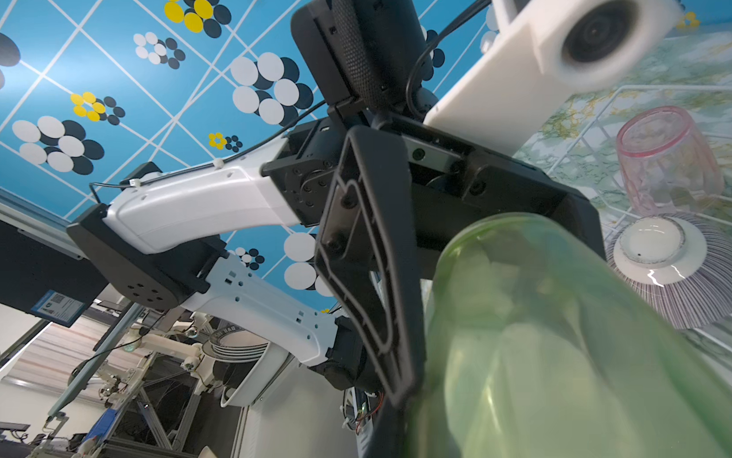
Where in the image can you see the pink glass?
(668, 160)

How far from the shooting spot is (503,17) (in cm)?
9.8

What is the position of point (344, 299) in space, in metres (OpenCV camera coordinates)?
(-0.007, 0.026, 0.118)

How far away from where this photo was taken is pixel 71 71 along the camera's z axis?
1.936ft

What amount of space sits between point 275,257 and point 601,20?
30.23 inches

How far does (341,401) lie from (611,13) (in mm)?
665

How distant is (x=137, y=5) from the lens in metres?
0.559

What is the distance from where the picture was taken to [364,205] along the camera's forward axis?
0.100 m

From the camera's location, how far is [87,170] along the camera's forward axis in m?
0.657

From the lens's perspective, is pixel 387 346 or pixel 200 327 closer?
pixel 387 346

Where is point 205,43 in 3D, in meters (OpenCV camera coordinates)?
(-0.284, -0.316, 0.588)

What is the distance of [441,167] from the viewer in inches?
5.31

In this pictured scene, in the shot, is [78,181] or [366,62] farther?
[78,181]

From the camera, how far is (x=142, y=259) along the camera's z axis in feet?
1.084

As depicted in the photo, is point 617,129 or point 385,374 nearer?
point 385,374

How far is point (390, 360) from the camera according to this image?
3.34 inches

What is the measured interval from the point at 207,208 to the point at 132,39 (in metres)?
0.489

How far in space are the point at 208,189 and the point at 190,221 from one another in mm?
45
